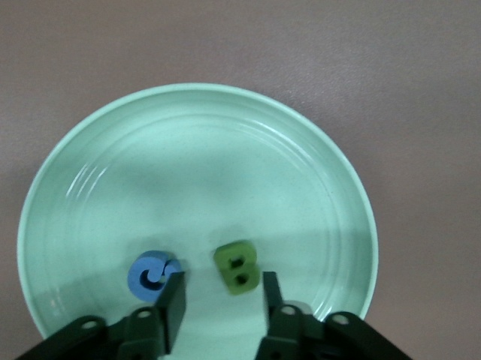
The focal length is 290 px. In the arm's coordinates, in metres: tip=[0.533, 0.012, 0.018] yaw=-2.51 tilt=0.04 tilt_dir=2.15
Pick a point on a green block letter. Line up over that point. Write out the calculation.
Green block letter: at (237, 268)
Where the gripper would land: (224, 276)
Gap right in the picture ≈ 0.009 m
Gap up in the picture ≈ 0.005 m
Picture right, in the arm's axes = (cos(yaw), sin(yaw)) = (cos(-2.51), sin(-2.51)) = (-0.807, -0.590)
Picture up, in the arm's axes = (-sin(yaw), cos(yaw)) = (0.590, -0.807)
Move = gap right × picture right + gap up × picture up = 0.009 × (-0.807, -0.590) + 0.005 × (0.590, -0.807) = (-0.004, -0.009) m
Goal = tip + move = (0.533, 0.012) + (-0.004, -0.009) = (0.529, 0.003) m
Length of the move = √((-0.004)² + (-0.009)²) = 0.010 m
Lined up already (within 0.02 m)? 0.010 < 0.02, so yes
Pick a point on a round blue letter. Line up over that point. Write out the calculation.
Round blue letter: at (152, 275)
Where the gripper would land: (224, 276)
Gap right in the picture ≈ -0.044 m
Gap up in the picture ≈ 0.000 m
Picture right, in the arm's axes = (cos(yaw), sin(yaw)) = (cos(-2.51), sin(-2.51)) = (-0.807, -0.590)
Picture up, in the arm's axes = (-sin(yaw), cos(yaw)) = (0.590, -0.807)
Move = gap right × picture right + gap up × picture up = -0.044 × (-0.807, -0.590) + 0.000 × (0.590, -0.807) = (0.036, 0.026) m
Goal = tip + move = (0.533, 0.012) + (0.036, 0.026) = (0.569, 0.038) m
Length of the move = √(0.036² + 0.026²) = 0.044 m
Lined up already (within 0.02 m)? 0.044 ≥ 0.02, so no
